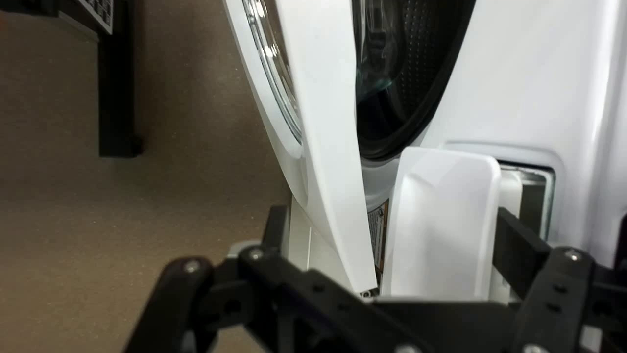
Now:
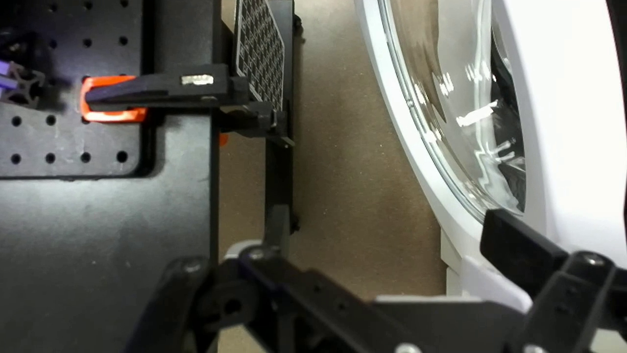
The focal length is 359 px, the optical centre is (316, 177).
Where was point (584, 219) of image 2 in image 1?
[325, 115]
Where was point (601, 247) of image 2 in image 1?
[340, 142]
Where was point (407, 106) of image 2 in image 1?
[248, 24]
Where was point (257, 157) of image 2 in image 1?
[89, 67]
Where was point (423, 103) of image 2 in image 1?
[263, 16]
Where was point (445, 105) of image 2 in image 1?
[282, 24]
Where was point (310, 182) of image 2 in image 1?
[157, 102]
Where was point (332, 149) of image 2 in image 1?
[182, 68]
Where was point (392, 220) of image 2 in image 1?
[244, 147]
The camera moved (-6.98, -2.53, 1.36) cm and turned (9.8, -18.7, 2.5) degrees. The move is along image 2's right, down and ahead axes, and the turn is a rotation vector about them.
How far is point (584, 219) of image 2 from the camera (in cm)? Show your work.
Same point in image 1: (325, 115)
Lens distortion: small
Corrected for the turn = (325, 115) rotated by (-9.8, 18.7, -2.5) degrees = (445, 173)
Disparity in x = 445 - 584 = -139 px
Pixels from centre = 445 - 316 = 129 px
Depth = (focal length * move right - pixels from centre * move ahead) / disparity = (359 * (-6.98) - 129 * 1.36) / (-139) = (-2505.82 - 175.44) / (-139) = -2681.26 / (-139) = 19.3 cm
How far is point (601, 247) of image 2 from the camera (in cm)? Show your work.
Same point in image 1: (340, 142)
Lens distortion: small
Corrected for the turn = (340, 142) rotated by (-9.8, 18.7, -2.5) degrees = (465, 200)
Disparity in x = 465 - 601 = -136 px
Pixels from centre = 465 - 316 = 149 px
Depth = (focal length * move right - pixels from centre * move ahead) / disparity = (359 * (-6.98) - 149 * 1.36) / (-136) = (-2505.82 - 202.64) / (-136) = -2708.46 / (-136) = 19.9 cm
